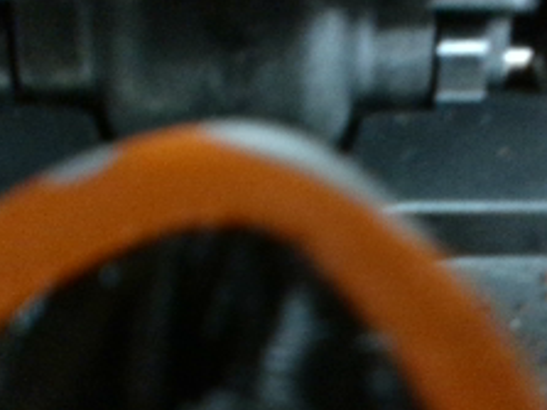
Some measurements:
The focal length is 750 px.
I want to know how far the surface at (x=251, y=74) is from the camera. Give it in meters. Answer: 0.06 m.
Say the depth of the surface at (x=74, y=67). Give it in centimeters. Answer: 7 cm.
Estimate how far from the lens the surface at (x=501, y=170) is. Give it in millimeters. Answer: 68 mm.
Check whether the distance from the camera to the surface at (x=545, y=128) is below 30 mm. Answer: No.
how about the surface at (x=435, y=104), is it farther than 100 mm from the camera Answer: No.
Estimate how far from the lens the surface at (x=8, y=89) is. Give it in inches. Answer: 3 in.
